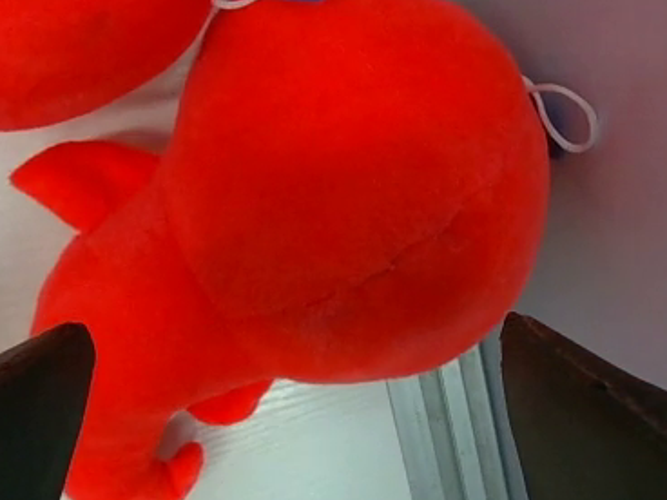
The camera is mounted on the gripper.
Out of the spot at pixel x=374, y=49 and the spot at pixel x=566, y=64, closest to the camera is the spot at pixel x=374, y=49.
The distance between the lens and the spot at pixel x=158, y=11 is 169 millimetres.
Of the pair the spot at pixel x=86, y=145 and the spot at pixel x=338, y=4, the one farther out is the spot at pixel x=86, y=145.
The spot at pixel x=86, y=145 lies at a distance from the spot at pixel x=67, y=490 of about 111 millimetres.
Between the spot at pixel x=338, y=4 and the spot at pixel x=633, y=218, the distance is 102 millimetres.
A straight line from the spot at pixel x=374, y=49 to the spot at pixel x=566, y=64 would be 70 millimetres long.
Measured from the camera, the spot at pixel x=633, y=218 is 203 millimetres away.
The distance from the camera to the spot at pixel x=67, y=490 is 230 millimetres.
